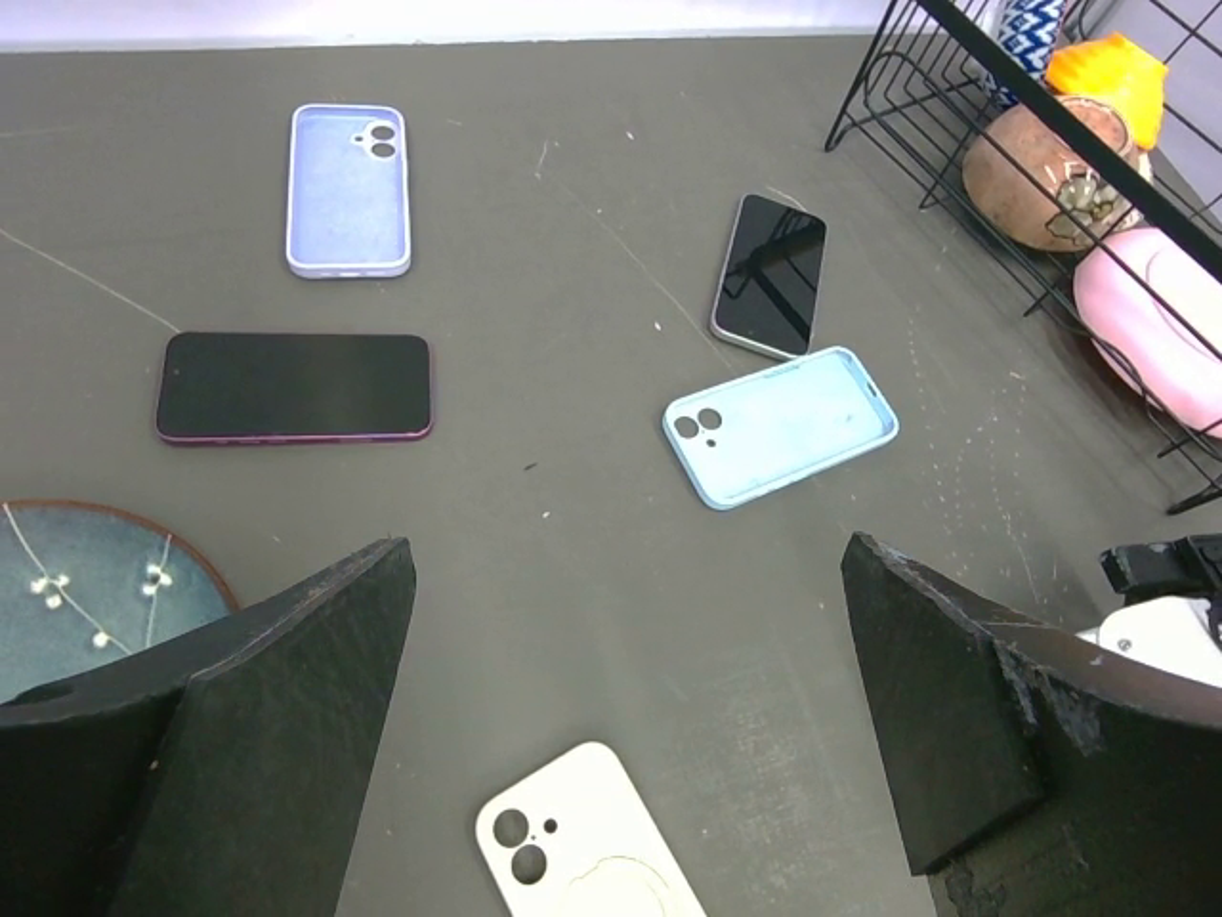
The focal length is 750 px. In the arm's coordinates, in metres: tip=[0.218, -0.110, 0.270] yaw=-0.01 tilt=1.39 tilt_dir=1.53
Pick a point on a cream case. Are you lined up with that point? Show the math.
Cream case: pixel (573, 841)
Where the gripper would land if it went straight down: (529, 752)
Error right in the picture ~ 0.022 m
Error up in the picture ~ -0.040 m
Picture right, in the arm's axes = (cos(yaw), sin(yaw)) = (cos(-0.01), sin(-0.01)) = (1.000, -0.010)
Picture up, in the arm's axes = (-sin(yaw), cos(yaw)) = (0.010, 1.000)
Move = error right * picture right + error up * picture up = 0.022 * (1.000, -0.010) + (-0.040) * (0.010, 1.000) = (0.022, -0.040) m
Target = tip + move = (0.218, -0.110) + (0.022, -0.040) = (0.240, -0.150) m
Distance to move = sqrt(0.022**2 + (-0.040)**2) = 0.046 m
Lined up (within 0.02 m)? 0.046 >= 0.02, so no
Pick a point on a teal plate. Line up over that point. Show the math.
Teal plate: pixel (77, 593)
Where the gripper would land if it went straight down: (529, 752)
Error right in the picture ~ -0.222 m
Error up in the picture ~ 0.061 m
Picture right, in the arm's axes = (cos(yaw), sin(yaw)) = (cos(-0.01), sin(-0.01)) = (1.000, -0.010)
Picture up, in the arm's axes = (-sin(yaw), cos(yaw)) = (0.010, 1.000)
Move = error right * picture right + error up * picture up = -0.222 * (1.000, -0.010) + 0.061 * (0.010, 1.000) = (-0.221, 0.063) m
Target = tip + move = (0.218, -0.110) + (-0.221, 0.063) = (-0.003, -0.047) m
Distance to move = sqrt((-0.221)**2 + 0.063**2) = 0.230 m
Lined up already (within 0.02 m)? 0.230 >= 0.02, so no
